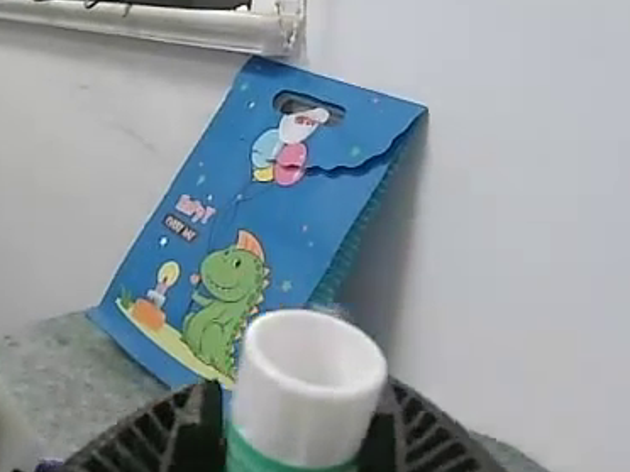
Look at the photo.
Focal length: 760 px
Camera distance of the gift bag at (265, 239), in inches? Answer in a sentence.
Relative to the camera, the gift bag at (265, 239) sits at a depth of 21.9 in.
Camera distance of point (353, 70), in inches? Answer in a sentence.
Relative to the camera, point (353, 70) sits at a depth of 22.7 in.
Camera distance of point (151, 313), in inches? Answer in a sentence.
Relative to the camera, point (151, 313) sits at a depth of 23.2 in.
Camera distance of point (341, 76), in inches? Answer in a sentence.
Relative to the camera, point (341, 76) sits at a depth of 23.1 in.
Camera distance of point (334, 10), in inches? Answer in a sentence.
Relative to the camera, point (334, 10) sits at a depth of 22.9 in.
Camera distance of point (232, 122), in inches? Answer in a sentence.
Relative to the camera, point (232, 122) sits at a depth of 24.4 in.
